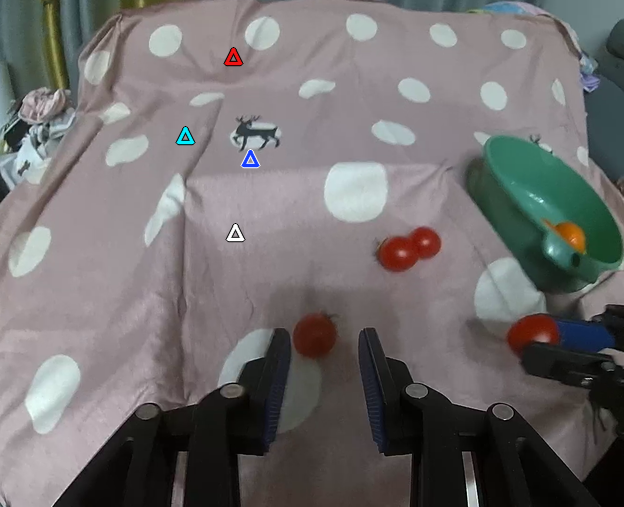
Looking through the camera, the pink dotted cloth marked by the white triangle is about 24 cm away.
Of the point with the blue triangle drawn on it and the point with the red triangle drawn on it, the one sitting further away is the point with the red triangle drawn on it.
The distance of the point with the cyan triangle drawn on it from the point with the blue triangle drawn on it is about 12 cm.
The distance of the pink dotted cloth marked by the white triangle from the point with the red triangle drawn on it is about 41 cm.
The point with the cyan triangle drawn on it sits 35 cm from the camera.
